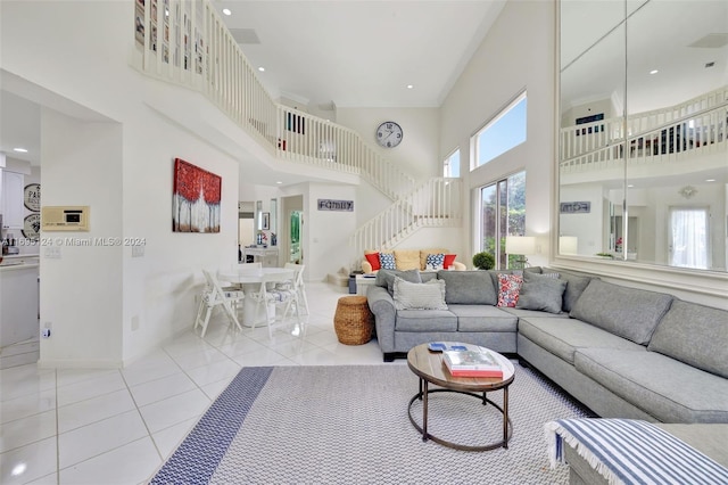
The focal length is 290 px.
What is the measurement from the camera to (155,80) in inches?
115

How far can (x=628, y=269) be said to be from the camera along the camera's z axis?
266 centimetres

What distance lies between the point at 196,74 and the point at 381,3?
11.4ft

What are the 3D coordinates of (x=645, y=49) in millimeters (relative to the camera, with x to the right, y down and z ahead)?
(2403, -1646, 2508)

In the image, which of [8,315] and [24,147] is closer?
[8,315]

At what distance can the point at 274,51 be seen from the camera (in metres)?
6.28

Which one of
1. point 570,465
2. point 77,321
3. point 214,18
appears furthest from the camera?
point 214,18

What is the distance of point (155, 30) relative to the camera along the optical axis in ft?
9.60

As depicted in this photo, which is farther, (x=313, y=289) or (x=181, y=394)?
(x=313, y=289)

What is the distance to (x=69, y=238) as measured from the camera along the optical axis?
8.87ft

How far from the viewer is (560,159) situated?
351cm

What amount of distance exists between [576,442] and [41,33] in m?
3.93

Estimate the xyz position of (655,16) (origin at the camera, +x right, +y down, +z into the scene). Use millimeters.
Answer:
(2417, -1870, 2434)

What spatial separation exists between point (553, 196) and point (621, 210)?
984 mm

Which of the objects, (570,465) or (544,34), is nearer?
(570,465)

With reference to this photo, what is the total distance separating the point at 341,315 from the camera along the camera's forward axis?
3354 mm

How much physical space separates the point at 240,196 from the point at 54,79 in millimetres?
8226

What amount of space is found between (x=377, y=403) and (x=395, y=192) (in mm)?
6404

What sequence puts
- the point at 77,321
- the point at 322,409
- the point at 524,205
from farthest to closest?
the point at 524,205 → the point at 77,321 → the point at 322,409

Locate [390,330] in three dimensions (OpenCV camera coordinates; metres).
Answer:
(0.26, 0.86, 2.88)

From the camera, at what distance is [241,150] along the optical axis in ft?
14.8

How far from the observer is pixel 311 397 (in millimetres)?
2238

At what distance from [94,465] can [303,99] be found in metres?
8.57
